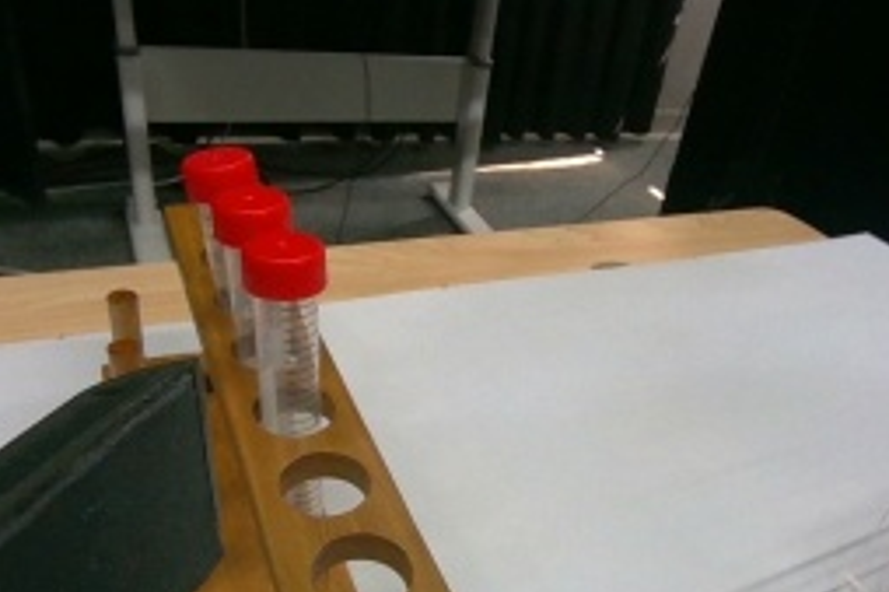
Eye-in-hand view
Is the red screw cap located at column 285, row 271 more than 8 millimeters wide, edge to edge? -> yes
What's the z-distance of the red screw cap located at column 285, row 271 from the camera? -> The camera is 18.5 centimeters from the red screw cap located at column 285, row 271.
